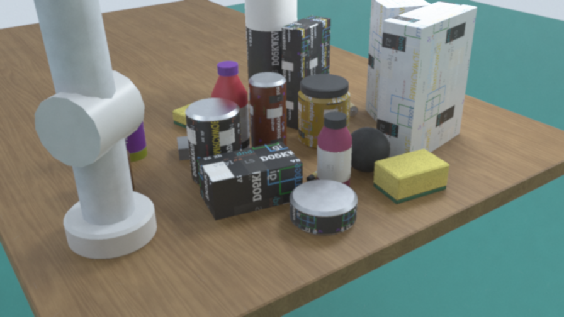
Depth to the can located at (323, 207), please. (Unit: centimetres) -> 70.5
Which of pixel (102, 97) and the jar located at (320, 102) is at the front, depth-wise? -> pixel (102, 97)
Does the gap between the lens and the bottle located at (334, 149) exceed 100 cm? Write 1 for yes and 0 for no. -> 0
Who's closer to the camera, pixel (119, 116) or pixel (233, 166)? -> pixel (119, 116)
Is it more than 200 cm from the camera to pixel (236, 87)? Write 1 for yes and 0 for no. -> 0
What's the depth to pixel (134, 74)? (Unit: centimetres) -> 124.8
